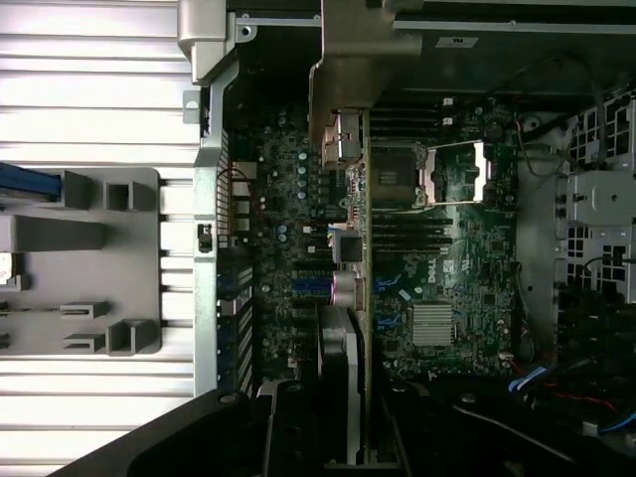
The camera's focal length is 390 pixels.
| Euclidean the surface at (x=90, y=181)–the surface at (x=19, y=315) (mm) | 170 |
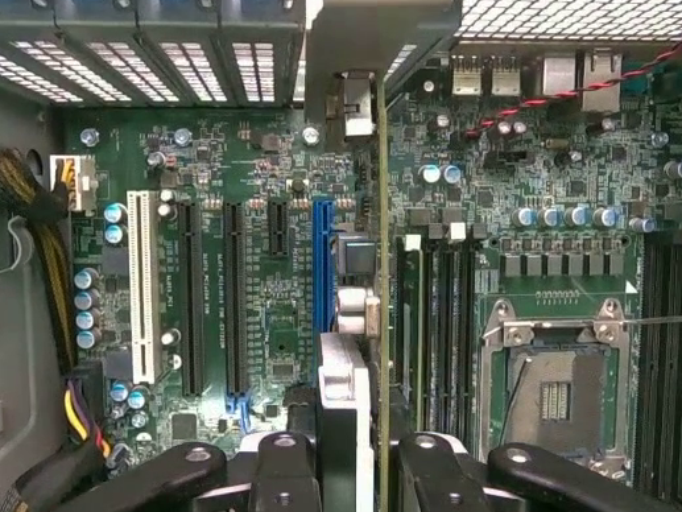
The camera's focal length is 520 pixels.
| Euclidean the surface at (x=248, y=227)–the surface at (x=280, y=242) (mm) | 18 |
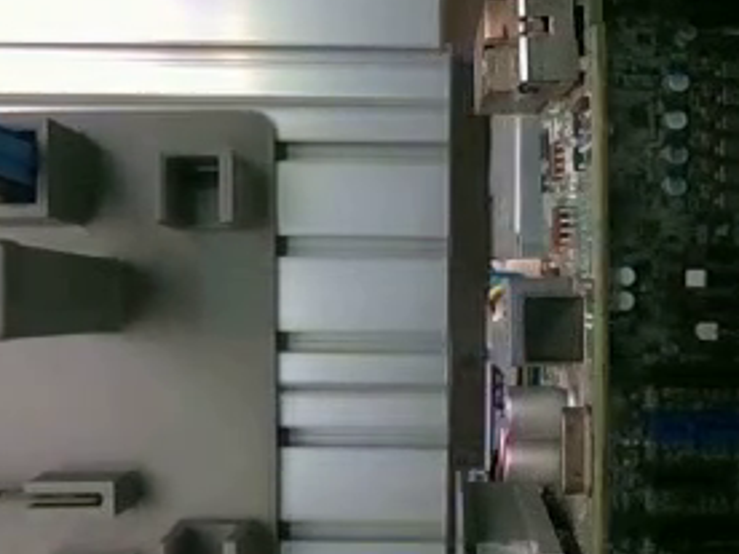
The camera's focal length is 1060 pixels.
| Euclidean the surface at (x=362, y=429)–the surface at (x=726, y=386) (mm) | 151 |
